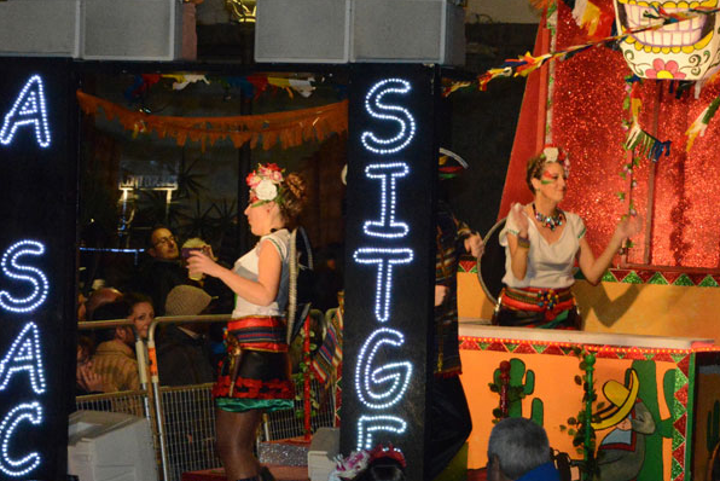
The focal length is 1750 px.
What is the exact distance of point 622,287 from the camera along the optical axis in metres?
12.1

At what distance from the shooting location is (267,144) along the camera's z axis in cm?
1010

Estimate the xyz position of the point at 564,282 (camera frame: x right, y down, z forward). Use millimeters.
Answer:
(1194, 243, 10149)

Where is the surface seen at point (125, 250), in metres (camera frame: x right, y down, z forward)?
(-2.42, 0.10, 18.16)

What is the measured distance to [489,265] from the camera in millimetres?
10472

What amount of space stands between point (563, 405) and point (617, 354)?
44 cm

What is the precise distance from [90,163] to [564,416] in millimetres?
7201

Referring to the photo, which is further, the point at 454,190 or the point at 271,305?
the point at 454,190

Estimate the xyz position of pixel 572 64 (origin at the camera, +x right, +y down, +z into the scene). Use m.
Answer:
(1.53, -1.27, 12.56)

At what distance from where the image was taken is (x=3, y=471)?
8.04 meters

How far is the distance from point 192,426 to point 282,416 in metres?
1.19

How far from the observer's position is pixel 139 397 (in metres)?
10.1

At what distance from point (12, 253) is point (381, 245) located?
1.74m

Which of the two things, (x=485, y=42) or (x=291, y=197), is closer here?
(x=291, y=197)

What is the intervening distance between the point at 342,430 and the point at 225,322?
14.4 ft

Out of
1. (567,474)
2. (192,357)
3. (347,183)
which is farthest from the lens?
(192,357)

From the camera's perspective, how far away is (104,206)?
1837cm

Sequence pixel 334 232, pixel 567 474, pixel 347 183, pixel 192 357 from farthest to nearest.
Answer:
1. pixel 334 232
2. pixel 192 357
3. pixel 567 474
4. pixel 347 183

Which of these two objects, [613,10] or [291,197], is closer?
[291,197]

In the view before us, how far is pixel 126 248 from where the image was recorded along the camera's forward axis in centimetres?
1837

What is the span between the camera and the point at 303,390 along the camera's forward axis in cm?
1029

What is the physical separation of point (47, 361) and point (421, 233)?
1.82 m

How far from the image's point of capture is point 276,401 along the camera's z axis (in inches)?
338
